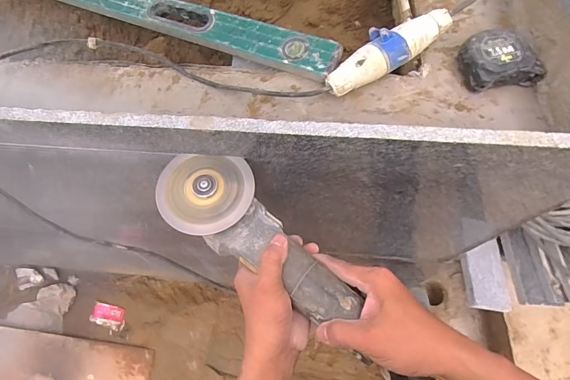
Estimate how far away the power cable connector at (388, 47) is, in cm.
50.5
